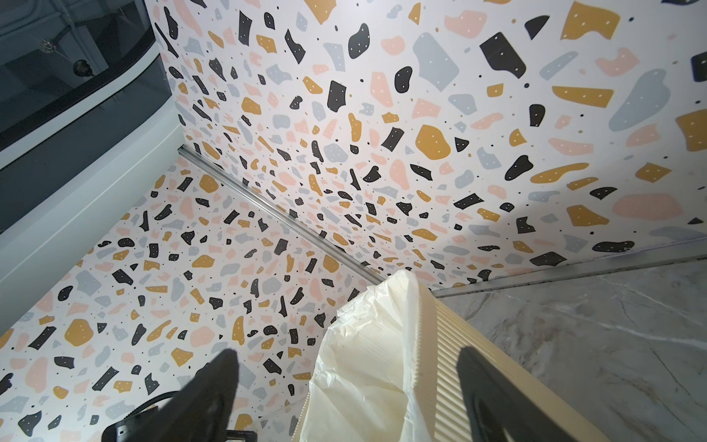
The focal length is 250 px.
- TCP lateral offset to the ribbed cream bin @ (x=445, y=333): right by 8.6 centimetres
